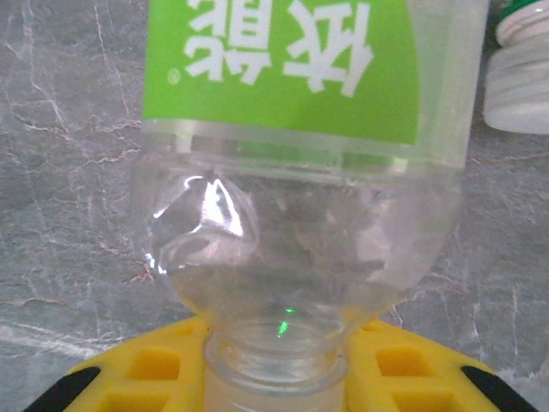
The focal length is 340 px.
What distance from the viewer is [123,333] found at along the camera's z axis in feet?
0.41

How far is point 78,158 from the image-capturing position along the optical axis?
0.12 metres

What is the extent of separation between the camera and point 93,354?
12.4 centimetres

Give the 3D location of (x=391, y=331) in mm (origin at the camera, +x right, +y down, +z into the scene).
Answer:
(27, 30, 78)

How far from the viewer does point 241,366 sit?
0.07 m

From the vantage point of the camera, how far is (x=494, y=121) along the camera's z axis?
10.1cm

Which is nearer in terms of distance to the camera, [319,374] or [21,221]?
[319,374]

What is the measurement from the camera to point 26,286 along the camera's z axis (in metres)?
0.12

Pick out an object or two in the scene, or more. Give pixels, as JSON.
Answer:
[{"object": "green-labelled bottle", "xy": [283, 171]}]

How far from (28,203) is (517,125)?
0.16 m

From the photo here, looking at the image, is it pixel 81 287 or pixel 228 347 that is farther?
pixel 81 287

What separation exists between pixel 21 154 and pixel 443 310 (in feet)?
0.54

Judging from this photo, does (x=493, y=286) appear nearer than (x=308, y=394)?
No

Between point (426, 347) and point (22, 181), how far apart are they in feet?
0.45

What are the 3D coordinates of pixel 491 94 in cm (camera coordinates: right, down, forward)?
(6.3, -3.2, 9.8)

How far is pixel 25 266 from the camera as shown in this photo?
4.77 inches

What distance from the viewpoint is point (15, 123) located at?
0.383ft
